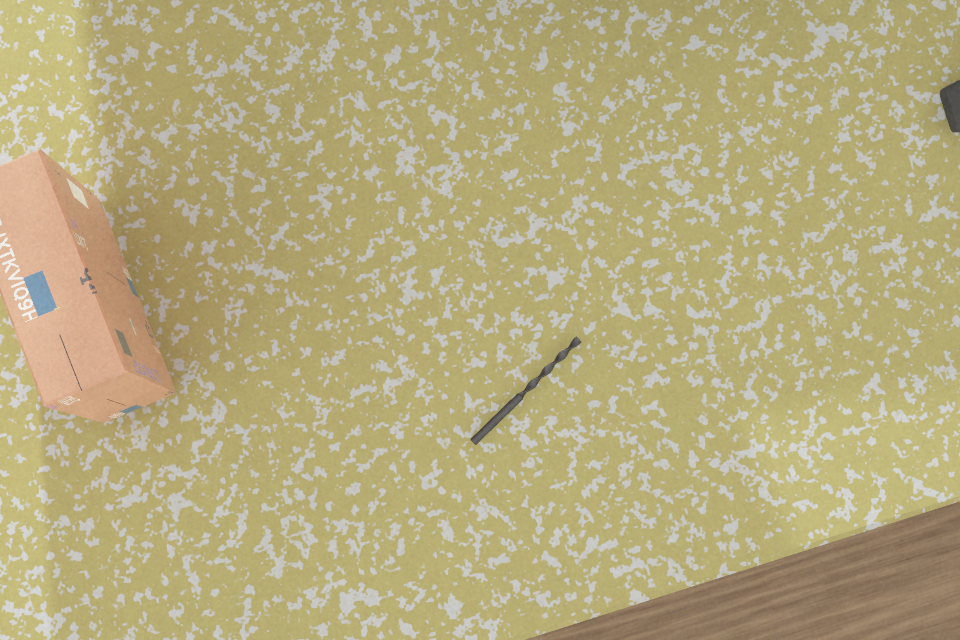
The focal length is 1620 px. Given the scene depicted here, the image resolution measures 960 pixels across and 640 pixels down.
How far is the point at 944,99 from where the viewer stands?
59.9cm

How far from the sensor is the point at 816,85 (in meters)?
0.60

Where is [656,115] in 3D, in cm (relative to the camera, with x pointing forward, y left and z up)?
(60.3, -6.6, 7.6)

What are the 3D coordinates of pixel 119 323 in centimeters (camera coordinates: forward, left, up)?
(53.0, 11.8, -0.1)

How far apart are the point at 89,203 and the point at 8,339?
0.06m

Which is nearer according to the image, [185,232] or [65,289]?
[65,289]

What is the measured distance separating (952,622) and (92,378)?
1153mm

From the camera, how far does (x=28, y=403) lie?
1.934 feet

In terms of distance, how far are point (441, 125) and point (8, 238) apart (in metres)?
0.17

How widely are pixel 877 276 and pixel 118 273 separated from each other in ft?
0.90

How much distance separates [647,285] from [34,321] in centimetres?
21.9

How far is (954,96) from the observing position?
594 millimetres

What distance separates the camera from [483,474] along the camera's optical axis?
586mm

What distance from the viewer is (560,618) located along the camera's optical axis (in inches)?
22.82

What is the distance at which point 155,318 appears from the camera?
23.36 inches

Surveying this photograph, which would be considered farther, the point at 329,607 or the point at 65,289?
the point at 329,607

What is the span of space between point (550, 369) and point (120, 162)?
0.579ft

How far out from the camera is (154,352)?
0.58 meters

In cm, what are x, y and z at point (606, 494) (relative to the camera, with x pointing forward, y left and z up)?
(58.5, -4.6, -6.3)

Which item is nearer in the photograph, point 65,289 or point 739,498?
point 65,289

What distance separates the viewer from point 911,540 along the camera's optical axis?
149.5 centimetres
